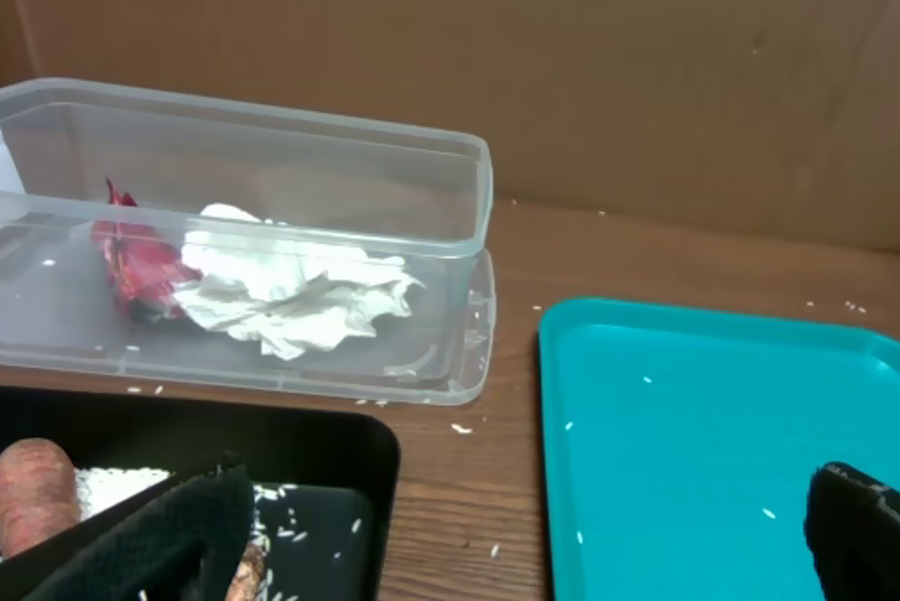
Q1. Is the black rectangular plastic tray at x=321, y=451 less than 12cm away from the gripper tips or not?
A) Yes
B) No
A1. B

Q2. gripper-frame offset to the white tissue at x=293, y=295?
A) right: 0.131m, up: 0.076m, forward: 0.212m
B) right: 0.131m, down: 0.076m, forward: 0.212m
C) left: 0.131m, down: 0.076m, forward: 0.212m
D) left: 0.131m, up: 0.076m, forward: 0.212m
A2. C

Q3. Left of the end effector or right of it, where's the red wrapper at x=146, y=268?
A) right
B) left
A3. B

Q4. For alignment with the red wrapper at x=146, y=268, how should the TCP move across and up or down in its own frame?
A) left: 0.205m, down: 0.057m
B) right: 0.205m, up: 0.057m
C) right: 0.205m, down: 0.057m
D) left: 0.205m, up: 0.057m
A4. A

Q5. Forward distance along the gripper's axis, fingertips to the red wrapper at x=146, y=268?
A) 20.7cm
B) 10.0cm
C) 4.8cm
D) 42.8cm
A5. A

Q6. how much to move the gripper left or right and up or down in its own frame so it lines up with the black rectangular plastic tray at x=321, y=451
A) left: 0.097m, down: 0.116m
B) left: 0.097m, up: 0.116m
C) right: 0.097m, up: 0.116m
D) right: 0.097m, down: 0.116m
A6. A

